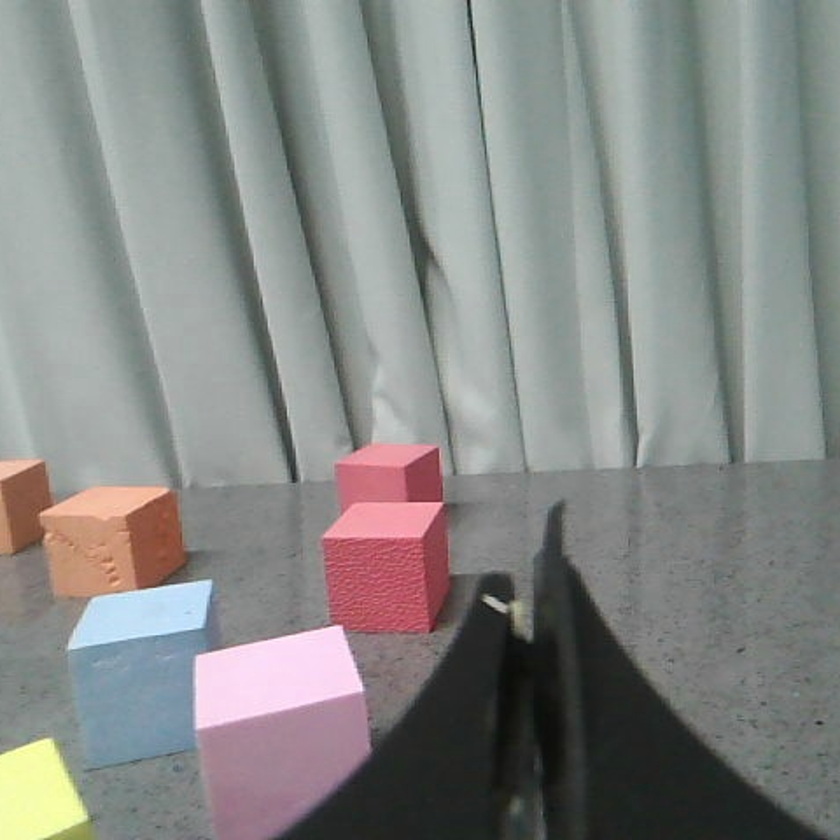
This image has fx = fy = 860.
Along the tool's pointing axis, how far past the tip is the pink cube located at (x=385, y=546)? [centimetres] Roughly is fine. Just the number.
34
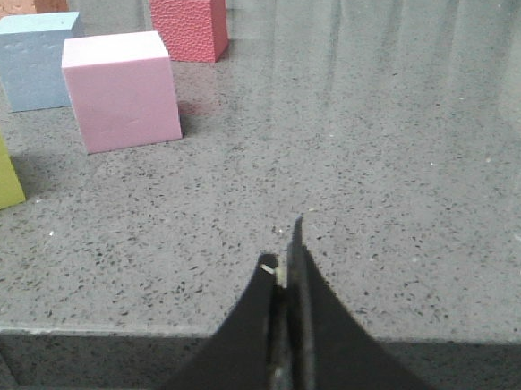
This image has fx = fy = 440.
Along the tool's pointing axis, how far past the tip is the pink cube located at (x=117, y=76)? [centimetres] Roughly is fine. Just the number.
17
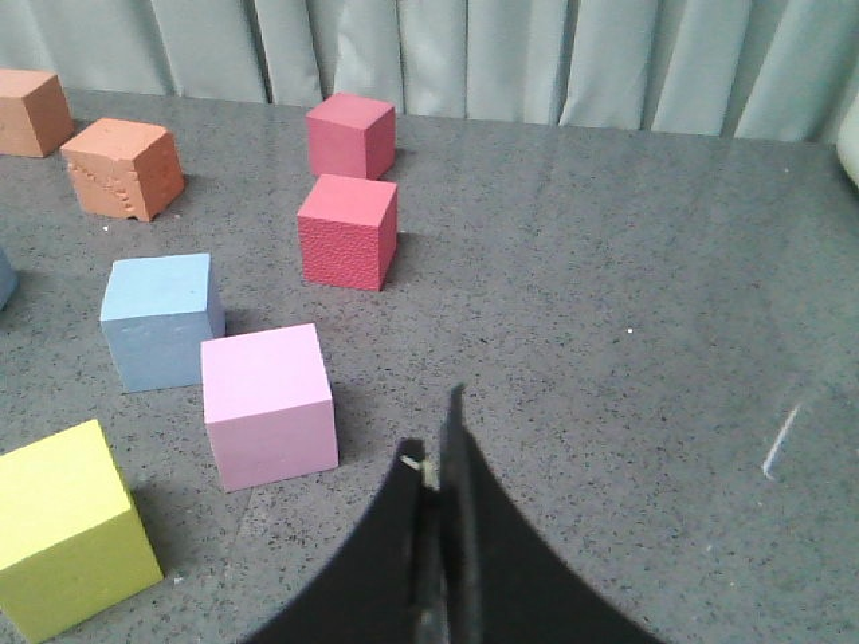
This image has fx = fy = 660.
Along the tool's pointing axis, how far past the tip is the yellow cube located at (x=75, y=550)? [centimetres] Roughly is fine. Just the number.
13
